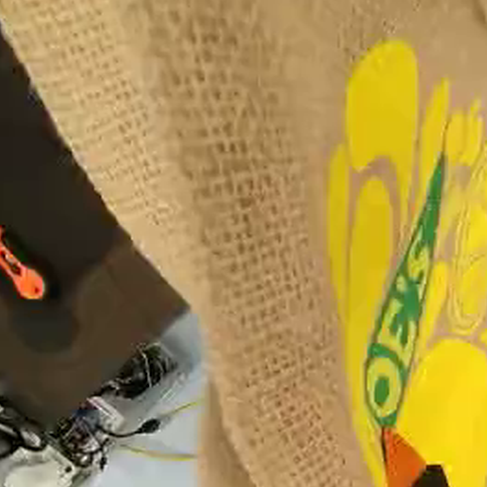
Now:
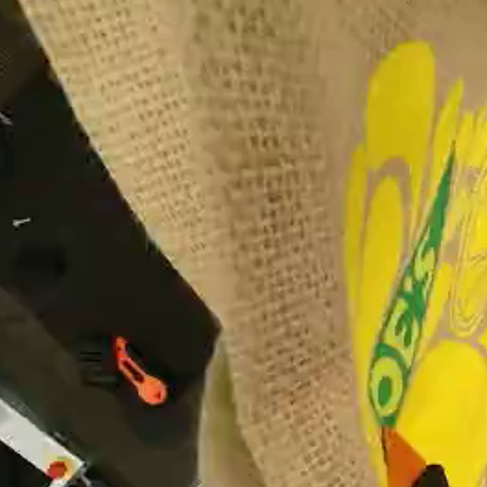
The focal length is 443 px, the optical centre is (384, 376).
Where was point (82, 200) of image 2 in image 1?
out of view
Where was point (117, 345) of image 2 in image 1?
out of view
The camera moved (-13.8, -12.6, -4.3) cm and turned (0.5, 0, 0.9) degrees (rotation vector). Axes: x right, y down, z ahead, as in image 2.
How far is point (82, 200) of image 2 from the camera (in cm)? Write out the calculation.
Same point in image 1: out of view, so can't triangulate
Estimated depth ≈ 55.2 cm
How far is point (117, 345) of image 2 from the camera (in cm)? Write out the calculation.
Same point in image 1: out of view, so can't triangulate
Estimated depth ≈ 60.0 cm
